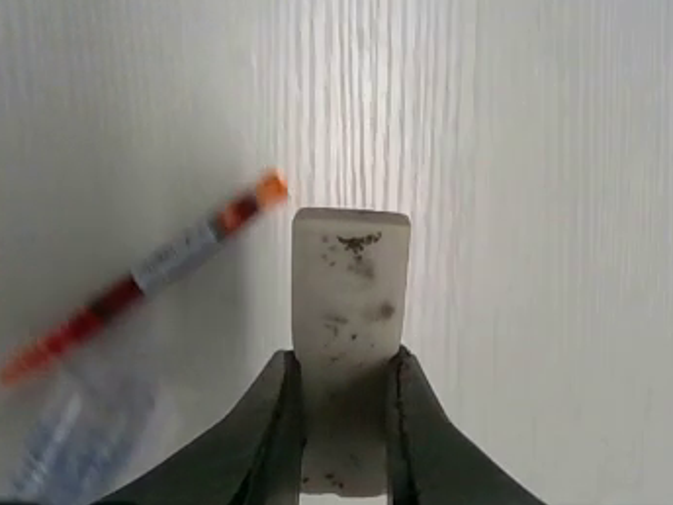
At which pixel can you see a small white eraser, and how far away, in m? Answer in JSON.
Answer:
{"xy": [349, 294], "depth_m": 0.135}

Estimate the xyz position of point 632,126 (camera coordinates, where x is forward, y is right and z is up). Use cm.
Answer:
(28.3, 11.1, 4.7)

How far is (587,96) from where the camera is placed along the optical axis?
0.279m

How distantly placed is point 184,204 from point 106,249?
1.18 inches

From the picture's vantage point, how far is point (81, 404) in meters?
0.264

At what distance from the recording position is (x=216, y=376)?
273mm

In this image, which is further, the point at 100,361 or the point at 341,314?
the point at 100,361

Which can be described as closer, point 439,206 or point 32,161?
point 32,161

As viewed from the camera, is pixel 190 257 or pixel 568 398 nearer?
pixel 190 257

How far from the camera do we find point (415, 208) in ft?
0.903

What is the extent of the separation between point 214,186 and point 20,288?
72 millimetres

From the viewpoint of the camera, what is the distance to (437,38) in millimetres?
268

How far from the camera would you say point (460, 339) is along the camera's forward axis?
0.284 meters

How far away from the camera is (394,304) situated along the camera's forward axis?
0.135 m

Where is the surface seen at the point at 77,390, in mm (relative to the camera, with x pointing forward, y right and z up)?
(266, -89, -47)

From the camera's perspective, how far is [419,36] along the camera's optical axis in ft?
0.878

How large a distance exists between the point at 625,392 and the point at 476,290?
3.02 inches

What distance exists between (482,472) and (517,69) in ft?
0.699
